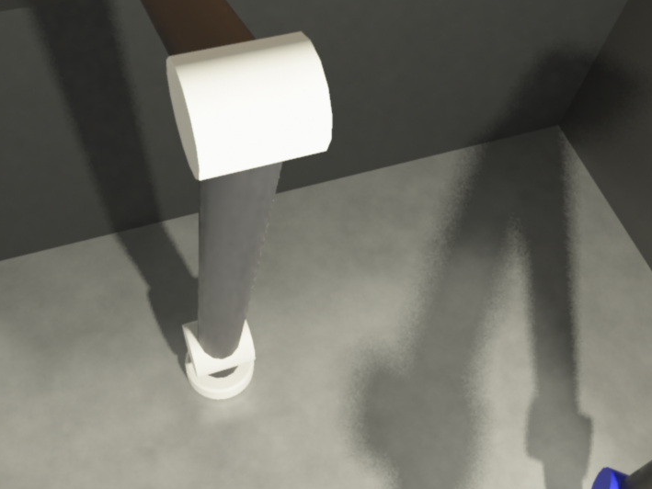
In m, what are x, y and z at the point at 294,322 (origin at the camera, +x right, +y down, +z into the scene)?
(-0.050, 0.124, 1.206)

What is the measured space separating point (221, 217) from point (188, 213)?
28.63 inches

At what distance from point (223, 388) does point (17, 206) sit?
0.40 metres

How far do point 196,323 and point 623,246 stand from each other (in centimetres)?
77.4

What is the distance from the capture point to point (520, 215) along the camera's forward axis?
1356 millimetres

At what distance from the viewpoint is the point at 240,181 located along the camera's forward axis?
511mm

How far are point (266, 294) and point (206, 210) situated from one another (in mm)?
650

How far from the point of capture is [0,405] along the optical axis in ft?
3.59

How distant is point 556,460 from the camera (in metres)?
1.13

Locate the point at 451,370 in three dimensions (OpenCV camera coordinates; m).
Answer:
(0.197, 0.199, 1.189)

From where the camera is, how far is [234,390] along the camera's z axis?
3.641ft

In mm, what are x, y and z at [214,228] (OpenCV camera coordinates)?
(-88, -13, 602)

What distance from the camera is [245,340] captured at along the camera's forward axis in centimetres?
104.3

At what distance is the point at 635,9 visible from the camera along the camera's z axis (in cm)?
120.0

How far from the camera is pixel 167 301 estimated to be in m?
1.20

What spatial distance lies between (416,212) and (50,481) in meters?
0.72

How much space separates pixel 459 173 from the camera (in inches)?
54.81
